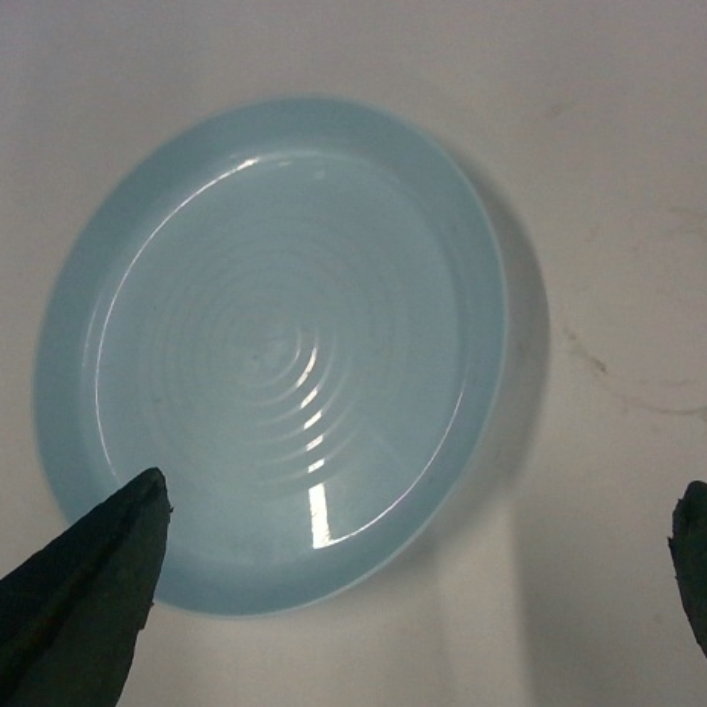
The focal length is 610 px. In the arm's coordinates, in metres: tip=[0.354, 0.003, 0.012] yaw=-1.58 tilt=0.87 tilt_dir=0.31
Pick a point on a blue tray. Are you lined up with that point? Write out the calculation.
Blue tray: pixel (277, 342)
Where the gripper would land if lowered straight down: (500, 513)
Error right in the image ≈ -0.078 m
Error up in the image ≈ 0.059 m
Image right, in the arm's axes = (cos(yaw), sin(yaw)) = (cos(-1.58), sin(-1.58)) = (-0.009, -1.000)
Image up, in the arm's axes = (-sin(yaw), cos(yaw)) = (1.000, -0.009)
Move = error right × image right + error up × image up = -0.078 × (-0.009, -1.000) + 0.059 × (1.000, -0.009) = (0.060, 0.077) m
Target = tip + move = (0.354, 0.003) + (0.060, 0.077) = (0.414, 0.080) m
Distance to move = √(0.060² + 0.077²) = 0.098 m
Lined up (within 0.02 m)? 0.098 ≥ 0.02, so no
